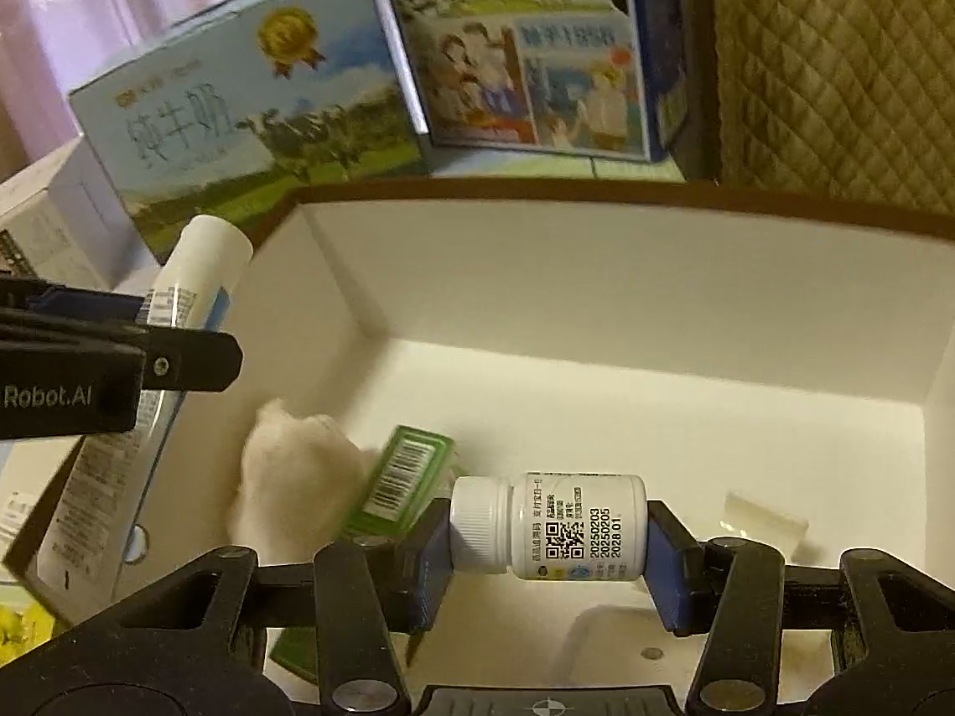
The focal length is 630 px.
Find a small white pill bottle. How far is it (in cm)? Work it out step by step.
Pixel: (537, 524)
Opposite edges: (548, 473), (548, 579)
Size in pixels = 579 − 473 = 106 px
Physical size ≈ 2.3 cm
Depth = focal length × physical size ÷ size in pixels = 630 × 2.3 ÷ 106 = 13.7 cm
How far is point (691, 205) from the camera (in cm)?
25.1
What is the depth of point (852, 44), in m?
0.491
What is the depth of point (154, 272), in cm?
52.2
